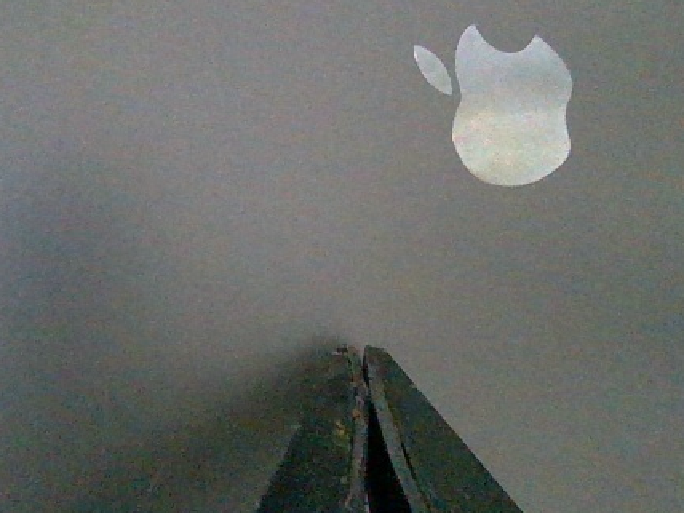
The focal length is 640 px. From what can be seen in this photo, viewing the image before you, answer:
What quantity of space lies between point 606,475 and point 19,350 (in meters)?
0.101

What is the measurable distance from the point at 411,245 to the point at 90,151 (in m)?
0.054

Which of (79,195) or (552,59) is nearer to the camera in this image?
(79,195)

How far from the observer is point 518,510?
6.9 centimetres

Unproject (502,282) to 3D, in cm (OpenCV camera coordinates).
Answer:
(2.8, 0.4, 11.4)

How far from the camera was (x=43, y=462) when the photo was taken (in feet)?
0.295

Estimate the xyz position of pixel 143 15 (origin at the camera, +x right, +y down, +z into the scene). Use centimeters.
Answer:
(-3.1, -3.8, 9.5)

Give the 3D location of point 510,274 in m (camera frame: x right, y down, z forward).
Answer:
(0.029, 0.003, 0.114)

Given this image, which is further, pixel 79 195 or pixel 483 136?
pixel 483 136

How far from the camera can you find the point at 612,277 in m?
0.119

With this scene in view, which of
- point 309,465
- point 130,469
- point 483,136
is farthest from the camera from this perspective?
point 483,136

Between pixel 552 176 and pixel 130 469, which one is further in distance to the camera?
pixel 552 176

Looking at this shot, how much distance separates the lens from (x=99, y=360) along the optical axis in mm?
93

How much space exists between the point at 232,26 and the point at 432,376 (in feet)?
0.219

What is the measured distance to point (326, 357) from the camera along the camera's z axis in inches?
4.09

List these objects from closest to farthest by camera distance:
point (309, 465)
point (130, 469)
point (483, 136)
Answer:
point (309, 465)
point (130, 469)
point (483, 136)

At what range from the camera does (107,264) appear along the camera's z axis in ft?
0.307

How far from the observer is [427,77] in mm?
110

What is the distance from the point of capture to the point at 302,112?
0.340 ft

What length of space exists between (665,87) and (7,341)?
122 mm

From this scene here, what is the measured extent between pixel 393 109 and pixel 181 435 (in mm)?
63

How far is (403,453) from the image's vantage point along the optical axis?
0.077 m
